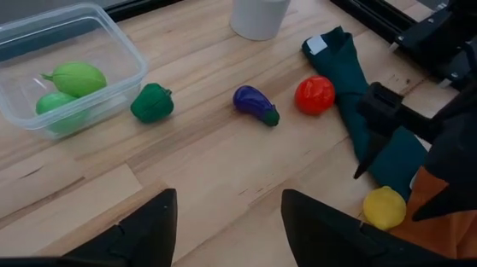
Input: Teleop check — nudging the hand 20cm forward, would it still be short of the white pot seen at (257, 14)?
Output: yes
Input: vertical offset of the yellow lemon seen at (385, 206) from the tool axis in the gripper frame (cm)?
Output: down: 10.7cm
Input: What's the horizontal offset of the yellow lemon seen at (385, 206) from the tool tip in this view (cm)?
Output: right: 19.7cm
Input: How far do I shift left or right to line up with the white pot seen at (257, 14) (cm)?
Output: right: 7.5cm
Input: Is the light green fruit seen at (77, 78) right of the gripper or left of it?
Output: left
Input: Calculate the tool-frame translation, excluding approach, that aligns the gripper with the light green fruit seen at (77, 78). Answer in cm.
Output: left: 17.5cm, then up: 3.0cm
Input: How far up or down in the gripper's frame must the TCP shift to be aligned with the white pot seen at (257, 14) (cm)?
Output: up: 12.2cm
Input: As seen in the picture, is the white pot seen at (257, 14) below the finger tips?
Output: no
